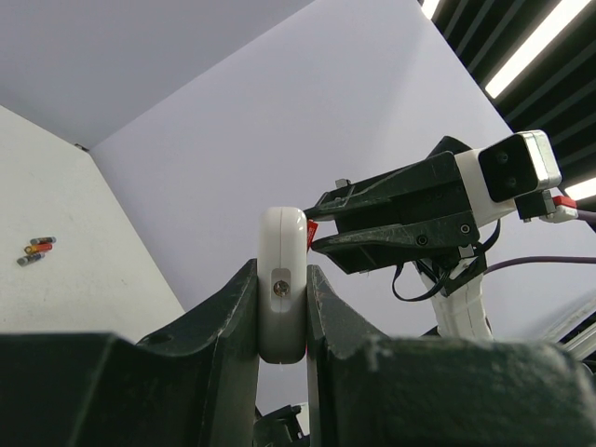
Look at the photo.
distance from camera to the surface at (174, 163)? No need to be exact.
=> 92 centimetres
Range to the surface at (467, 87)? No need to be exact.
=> 90 centimetres
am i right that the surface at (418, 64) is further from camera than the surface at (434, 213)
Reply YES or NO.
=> YES
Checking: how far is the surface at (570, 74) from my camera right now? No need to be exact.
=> 181 centimetres
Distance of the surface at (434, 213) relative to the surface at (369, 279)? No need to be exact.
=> 58 centimetres
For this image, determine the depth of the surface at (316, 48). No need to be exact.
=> 93 centimetres
